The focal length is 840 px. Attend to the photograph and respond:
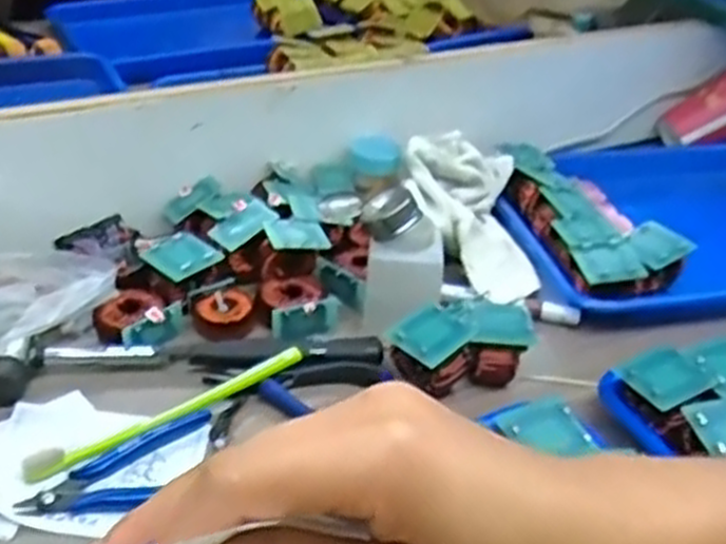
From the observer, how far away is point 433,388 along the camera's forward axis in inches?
23.34

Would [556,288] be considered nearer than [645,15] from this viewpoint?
Yes

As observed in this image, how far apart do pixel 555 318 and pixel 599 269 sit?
2.03 inches

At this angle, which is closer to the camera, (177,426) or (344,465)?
(344,465)

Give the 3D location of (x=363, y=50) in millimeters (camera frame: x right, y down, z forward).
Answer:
(1, -277, 1052)

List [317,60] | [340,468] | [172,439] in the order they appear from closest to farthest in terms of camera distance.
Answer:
[340,468] < [172,439] < [317,60]

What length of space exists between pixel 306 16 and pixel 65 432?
33.35 inches

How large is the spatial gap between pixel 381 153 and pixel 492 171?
103mm

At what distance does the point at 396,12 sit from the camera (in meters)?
1.270

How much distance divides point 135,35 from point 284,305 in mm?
817

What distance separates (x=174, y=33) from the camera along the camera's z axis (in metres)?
1.310

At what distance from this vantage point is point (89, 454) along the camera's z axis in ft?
1.671

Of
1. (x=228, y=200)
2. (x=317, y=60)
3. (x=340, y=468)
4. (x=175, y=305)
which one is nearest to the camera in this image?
(x=340, y=468)

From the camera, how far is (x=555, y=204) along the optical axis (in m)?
0.754

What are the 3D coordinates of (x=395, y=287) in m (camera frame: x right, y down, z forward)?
(0.023, 0.011, 0.606)

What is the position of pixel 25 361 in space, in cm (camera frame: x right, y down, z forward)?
(-22.6, 6.0, 55.8)

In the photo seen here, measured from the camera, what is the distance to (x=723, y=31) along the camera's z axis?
3.392 feet

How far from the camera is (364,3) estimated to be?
125.0 centimetres

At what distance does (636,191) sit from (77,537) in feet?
2.523

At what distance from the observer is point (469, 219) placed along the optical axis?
71.1 cm

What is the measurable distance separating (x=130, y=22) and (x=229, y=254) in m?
0.760

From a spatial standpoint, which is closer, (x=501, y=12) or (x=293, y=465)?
(x=293, y=465)

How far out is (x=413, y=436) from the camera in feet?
0.648
